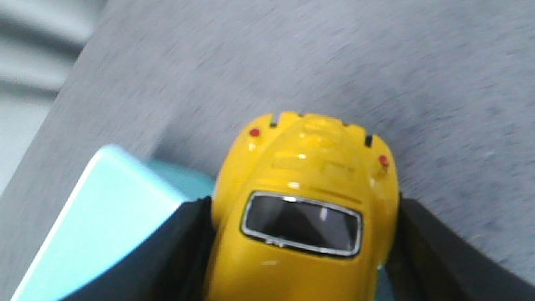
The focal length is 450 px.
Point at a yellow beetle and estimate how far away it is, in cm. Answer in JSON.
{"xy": [306, 196], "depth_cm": 9.7}
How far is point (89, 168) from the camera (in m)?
0.293
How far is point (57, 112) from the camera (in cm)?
45.7
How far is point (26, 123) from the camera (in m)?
0.457
